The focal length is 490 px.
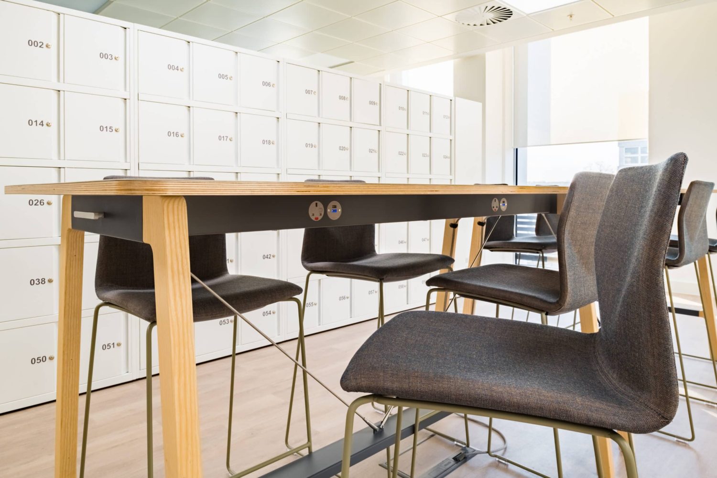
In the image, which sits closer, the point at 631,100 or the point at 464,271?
the point at 464,271

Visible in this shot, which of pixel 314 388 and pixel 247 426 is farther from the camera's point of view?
pixel 314 388

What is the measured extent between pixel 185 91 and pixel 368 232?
3.91 ft

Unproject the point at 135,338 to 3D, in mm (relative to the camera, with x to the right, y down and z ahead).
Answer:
(-1037, 461, 2277)

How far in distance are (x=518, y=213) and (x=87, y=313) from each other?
1.84 metres

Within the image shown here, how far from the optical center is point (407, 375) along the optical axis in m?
0.66

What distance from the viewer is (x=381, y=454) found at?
5.34 feet

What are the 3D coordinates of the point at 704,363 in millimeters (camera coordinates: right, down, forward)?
(1739, 626, 2461)

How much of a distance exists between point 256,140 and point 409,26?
242 cm

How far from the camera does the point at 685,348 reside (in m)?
2.69

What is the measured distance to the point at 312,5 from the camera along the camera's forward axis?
405cm

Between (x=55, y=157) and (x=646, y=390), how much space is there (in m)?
2.24

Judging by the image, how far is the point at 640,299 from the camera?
592mm

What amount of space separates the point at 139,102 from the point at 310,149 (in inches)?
39.5

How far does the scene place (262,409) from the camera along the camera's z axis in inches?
76.1

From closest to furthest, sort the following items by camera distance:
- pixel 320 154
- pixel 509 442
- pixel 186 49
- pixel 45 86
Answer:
pixel 509 442 < pixel 45 86 < pixel 186 49 < pixel 320 154

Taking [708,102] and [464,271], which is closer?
[464,271]

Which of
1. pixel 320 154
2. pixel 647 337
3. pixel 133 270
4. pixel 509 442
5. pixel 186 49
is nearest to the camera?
pixel 647 337

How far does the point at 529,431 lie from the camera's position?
1758mm

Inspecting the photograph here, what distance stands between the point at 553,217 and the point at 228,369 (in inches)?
85.2

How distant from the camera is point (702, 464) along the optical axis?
4.96ft

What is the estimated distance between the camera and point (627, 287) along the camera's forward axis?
24.8 inches

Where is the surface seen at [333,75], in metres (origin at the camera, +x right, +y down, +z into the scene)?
(-0.16, -1.01, 3.03)
